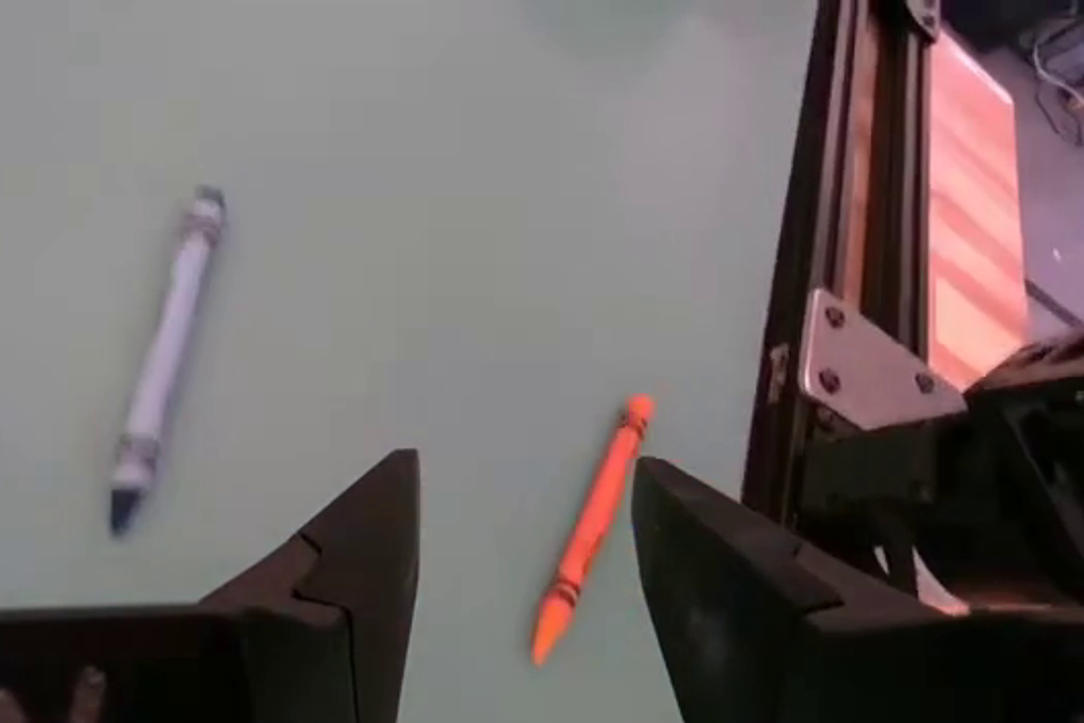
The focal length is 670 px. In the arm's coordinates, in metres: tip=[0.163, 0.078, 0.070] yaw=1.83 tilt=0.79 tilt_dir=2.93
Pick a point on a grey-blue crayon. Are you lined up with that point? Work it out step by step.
Grey-blue crayon: pixel (169, 357)
Going straight down, the gripper lands at: (397, 524)
Error right in the picture ~ -0.059 m
Error up in the picture ~ 0.036 m
Picture right, in the arm's axes = (cos(yaw), sin(yaw)) = (cos(1.83), sin(1.83)) = (-0.256, 0.967)
Picture up, in the arm's axes = (-sin(yaw), cos(yaw)) = (-0.967, -0.256)
Move = error right * picture right + error up * picture up = -0.059 * (-0.256, 0.967) + 0.036 * (-0.967, -0.256) = (-0.020, -0.066) m
New position = tip + move = (0.163, 0.078) + (-0.020, -0.066) = (0.143, 0.012) m
Length of the move = sqrt((-0.020)**2 + (-0.066)**2) = 0.069 m
Lined up (within 0.02 m)? 0.069 >= 0.02, so no
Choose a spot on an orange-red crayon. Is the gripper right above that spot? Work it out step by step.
Orange-red crayon: pixel (589, 531)
Going straight down, the gripper lands at: (397, 524)
Error right in the picture ~ 0.055 m
Error up in the picture ~ 0.000 m
Picture right, in the arm's axes = (cos(yaw), sin(yaw)) = (cos(1.83), sin(1.83)) = (-0.256, 0.967)
Picture up, in the arm's axes = (-sin(yaw), cos(yaw)) = (-0.967, -0.256)
Move = error right * picture right + error up * picture up = 0.055 * (-0.256, 0.967) + 0.000 * (-0.967, -0.256) = (-0.014, 0.053) m
New position = tip + move = (0.163, 0.078) + (-0.014, 0.053) = (0.149, 0.131) m
Length of the move = sqrt((-0.014)**2 + 0.053**2) = 0.055 m
Lined up (within 0.02 m)? 0.055 >= 0.02, so no
